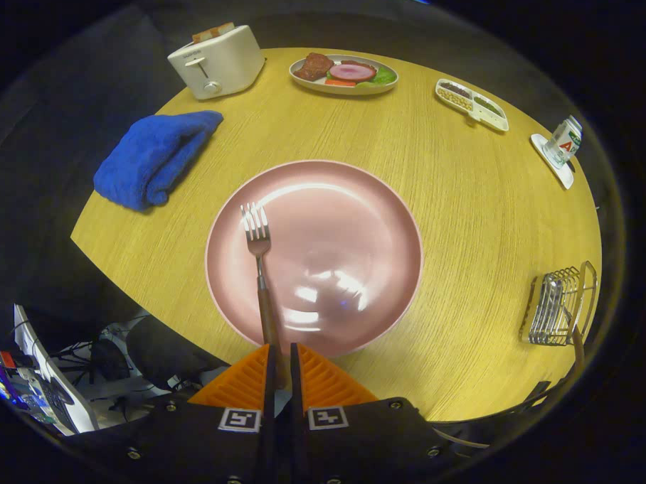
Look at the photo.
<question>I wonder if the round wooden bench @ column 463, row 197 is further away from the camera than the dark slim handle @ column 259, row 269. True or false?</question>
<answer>true</answer>
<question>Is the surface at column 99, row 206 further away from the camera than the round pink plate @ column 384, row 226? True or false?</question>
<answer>true</answer>
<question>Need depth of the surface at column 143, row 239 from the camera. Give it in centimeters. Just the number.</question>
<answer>22.9</answer>
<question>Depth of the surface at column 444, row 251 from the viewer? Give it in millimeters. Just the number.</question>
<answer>218</answer>
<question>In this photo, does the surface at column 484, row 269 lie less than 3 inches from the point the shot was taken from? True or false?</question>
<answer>false</answer>
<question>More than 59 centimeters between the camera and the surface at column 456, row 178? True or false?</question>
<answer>false</answer>
